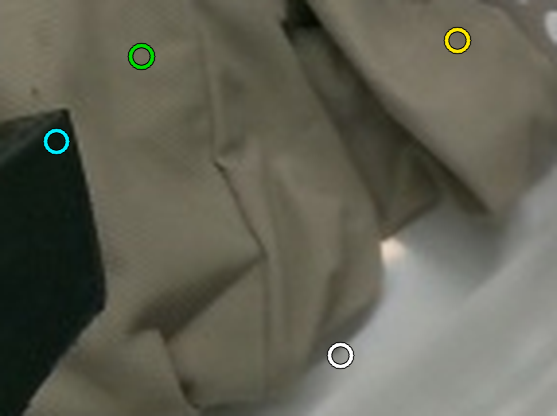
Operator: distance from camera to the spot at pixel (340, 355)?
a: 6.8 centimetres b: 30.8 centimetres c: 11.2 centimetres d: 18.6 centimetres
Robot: d
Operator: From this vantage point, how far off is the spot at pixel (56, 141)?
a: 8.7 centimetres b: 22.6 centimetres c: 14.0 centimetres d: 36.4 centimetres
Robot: a
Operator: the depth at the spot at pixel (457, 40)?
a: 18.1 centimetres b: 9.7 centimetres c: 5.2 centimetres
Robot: a
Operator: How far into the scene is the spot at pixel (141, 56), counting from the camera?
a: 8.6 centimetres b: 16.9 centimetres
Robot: b
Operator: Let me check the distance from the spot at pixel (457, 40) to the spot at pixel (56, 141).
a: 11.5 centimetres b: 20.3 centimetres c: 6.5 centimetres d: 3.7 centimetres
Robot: a
